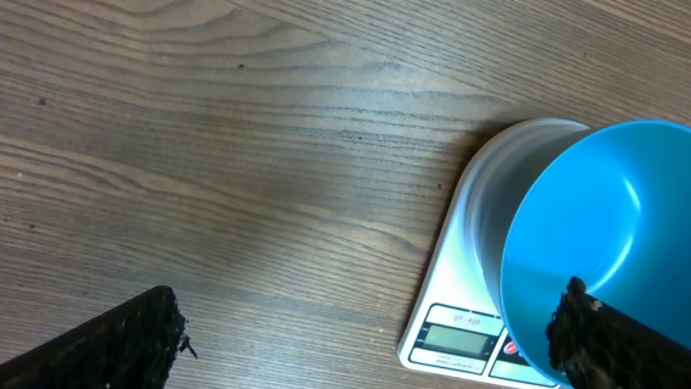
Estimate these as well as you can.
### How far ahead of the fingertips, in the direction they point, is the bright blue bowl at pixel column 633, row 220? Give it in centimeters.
Still 17.6 centimetres.

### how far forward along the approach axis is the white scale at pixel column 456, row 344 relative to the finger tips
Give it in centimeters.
The white scale is 14.9 centimetres ahead.

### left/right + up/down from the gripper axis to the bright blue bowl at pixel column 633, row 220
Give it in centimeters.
To line the gripper up with the bright blue bowl at pixel column 633, row 220 in its own frame, it should move 19.3 centimetres to the right and 9.0 centimetres down.

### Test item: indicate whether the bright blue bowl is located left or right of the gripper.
Right for the bright blue bowl.

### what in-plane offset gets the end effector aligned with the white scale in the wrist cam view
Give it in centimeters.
Go 6.5 centimetres to the right and 18.9 centimetres down.

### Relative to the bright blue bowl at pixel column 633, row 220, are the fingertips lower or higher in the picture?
The fingertips are lower in the picture.

